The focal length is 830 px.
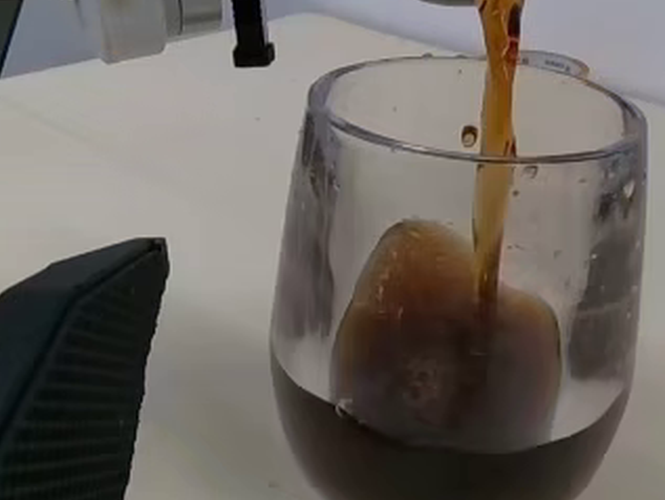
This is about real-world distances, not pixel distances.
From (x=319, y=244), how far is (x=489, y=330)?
3.6 centimetres

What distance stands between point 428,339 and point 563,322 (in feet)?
0.085

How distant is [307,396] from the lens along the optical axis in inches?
6.64

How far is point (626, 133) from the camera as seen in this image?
16.5 cm

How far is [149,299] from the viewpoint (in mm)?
97

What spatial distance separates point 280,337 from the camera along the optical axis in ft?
0.582

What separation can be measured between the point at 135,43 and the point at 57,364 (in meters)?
0.147

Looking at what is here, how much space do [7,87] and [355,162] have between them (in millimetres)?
685

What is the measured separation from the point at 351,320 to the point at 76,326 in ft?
0.290

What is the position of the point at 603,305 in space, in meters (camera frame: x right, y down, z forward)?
(0.053, 0.011, 0.160)

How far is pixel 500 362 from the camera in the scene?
155 millimetres

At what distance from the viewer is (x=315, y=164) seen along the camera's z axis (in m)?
0.161

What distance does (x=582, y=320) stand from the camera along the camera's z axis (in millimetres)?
158

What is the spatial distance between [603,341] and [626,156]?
1.49 inches

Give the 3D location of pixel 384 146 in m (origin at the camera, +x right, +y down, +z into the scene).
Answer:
(0.010, -0.019, 0.149)

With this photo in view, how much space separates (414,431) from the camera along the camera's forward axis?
157 millimetres

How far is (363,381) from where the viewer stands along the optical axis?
15.9 centimetres

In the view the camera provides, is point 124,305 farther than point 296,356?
No

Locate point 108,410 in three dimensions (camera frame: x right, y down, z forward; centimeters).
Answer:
(-2.2, 1.6, 8.3)

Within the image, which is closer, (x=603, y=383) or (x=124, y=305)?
(x=124, y=305)
